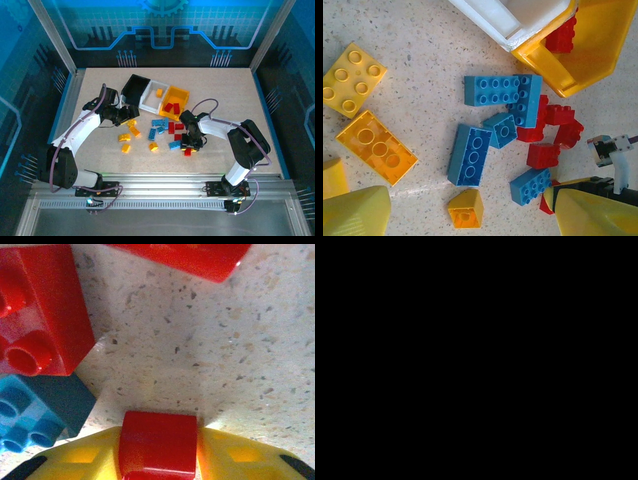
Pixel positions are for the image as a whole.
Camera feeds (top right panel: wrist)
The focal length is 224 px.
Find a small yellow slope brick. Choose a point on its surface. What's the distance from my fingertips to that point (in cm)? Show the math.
Where the fingertips would meet: pixel (472, 199), depth ≈ 9.3 cm
Small yellow slope brick: pixel (466, 209), depth ≈ 25.0 cm
Ahead = object depth − fingertip depth = 25.0 − 9.3 = 15.7 cm
Right of the fingertips ≈ -0.4 cm
Down from the fingertips ≈ 6.9 cm
Distance = √(ahead² + right² + down²) = √(15.7² + (-0.4)² + 6.9²) = 17.2 cm
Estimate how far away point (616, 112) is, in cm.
47.6
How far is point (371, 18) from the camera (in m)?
0.182
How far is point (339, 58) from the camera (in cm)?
15.7
